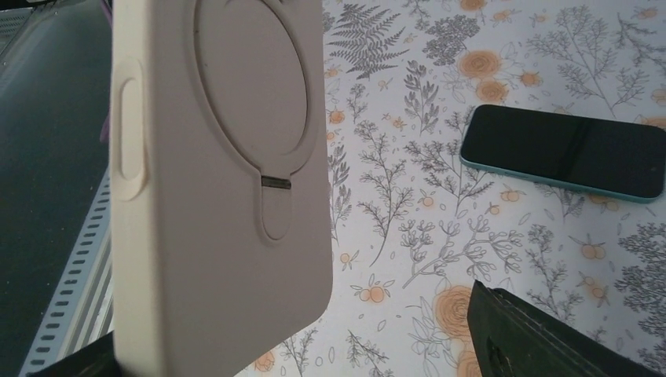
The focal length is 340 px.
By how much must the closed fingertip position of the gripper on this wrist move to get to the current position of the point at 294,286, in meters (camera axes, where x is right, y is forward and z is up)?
(-0.015, 0.010, 0.004)

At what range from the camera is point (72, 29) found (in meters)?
0.678

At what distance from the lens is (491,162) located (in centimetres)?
29.5

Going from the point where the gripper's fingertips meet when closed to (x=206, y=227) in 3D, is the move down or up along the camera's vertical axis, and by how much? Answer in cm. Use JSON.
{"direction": "up", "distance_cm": 2.6}

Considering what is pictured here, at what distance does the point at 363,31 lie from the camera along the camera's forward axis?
0.439 metres

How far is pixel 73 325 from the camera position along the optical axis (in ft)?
1.108

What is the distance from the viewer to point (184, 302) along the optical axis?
0.064m

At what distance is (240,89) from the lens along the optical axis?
0.271 feet

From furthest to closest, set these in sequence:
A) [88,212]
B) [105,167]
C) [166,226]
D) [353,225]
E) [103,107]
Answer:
[103,107]
[105,167]
[88,212]
[353,225]
[166,226]

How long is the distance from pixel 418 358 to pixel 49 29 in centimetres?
93.4

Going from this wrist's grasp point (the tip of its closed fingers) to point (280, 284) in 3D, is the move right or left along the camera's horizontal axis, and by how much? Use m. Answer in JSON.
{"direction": "left", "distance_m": 0.018}

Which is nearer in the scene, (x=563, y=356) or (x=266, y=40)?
(x=563, y=356)

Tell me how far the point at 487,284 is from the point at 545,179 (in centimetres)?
10.1

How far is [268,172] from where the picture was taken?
3.67 inches

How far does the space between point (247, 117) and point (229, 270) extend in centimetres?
3.8

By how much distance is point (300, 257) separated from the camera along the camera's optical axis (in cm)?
11.0

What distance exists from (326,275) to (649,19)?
16.61 inches

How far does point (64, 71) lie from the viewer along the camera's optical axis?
604mm

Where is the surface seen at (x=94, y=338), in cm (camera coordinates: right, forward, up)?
(-23.4, 32.6, -14.4)

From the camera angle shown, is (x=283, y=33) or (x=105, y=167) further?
(x=105, y=167)

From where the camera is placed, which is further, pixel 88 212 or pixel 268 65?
pixel 88 212

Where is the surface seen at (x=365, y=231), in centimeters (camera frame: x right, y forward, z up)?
(2.8, 30.6, -3.6)

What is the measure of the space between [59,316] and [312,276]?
37.4cm

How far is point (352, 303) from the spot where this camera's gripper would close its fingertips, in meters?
0.192

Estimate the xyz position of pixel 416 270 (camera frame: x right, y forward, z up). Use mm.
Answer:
(67, 277, -65)

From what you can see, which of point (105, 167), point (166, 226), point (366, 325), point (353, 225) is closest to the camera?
point (166, 226)

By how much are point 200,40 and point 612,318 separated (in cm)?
29.2
